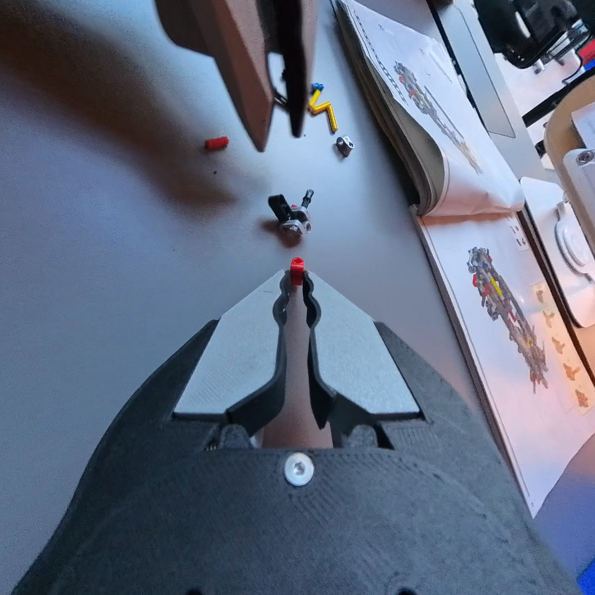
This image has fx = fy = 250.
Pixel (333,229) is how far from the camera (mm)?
186 mm.
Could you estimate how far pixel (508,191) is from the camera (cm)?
29.0 cm.
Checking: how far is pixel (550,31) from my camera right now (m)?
1.480 m.
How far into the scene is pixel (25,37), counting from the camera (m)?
0.127 m.
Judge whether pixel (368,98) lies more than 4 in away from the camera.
Yes.
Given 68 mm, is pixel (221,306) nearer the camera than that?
No.
